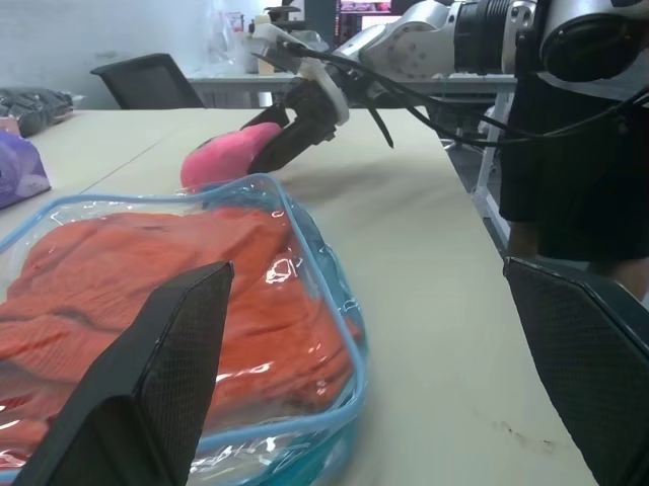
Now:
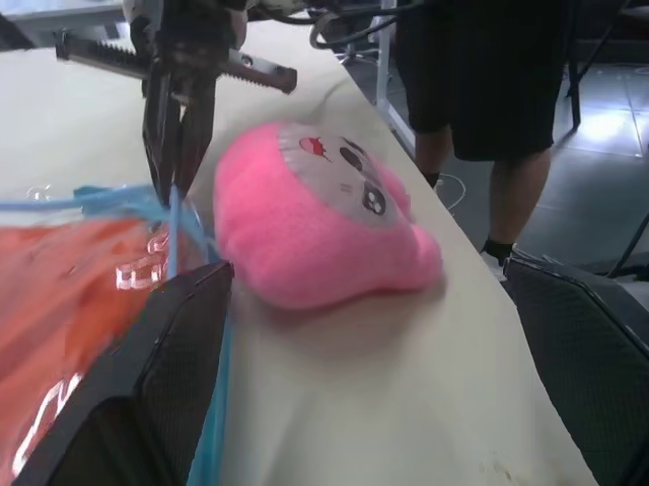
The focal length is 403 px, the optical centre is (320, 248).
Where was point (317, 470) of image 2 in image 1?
[401, 399]
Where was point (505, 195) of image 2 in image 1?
hidden
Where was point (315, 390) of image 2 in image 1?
[406, 357]
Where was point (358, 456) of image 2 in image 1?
[429, 398]
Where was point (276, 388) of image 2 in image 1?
[379, 350]
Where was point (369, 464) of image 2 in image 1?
[436, 404]
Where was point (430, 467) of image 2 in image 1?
[478, 416]
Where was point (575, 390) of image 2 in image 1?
on the gripper
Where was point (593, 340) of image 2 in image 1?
on the gripper
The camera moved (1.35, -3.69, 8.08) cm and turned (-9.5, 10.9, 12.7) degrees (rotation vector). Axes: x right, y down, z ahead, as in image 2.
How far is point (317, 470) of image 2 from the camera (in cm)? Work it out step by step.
Same point in image 1: (401, 399)
Lens distortion: small
Corrected for the turn = (401, 399) rotated by (9.5, -10.9, -12.7) degrees = (344, 313)
Shift in y = 313 - 470 = -157 px
Pixels from centre = 313 - 248 = 65 px
Depth = (focal length · move down - pixels from centre · move ahead) / shift = (403 · (-3.69) - 65 · 8.08) / (-157) = (-1487.07 - 525.2) / (-157) = -2012.27 / (-157) = 12.8 cm
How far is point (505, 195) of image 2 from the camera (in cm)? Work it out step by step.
Same point in image 1: hidden, so can't triangulate
Estimated depth ≈ 91.4 cm
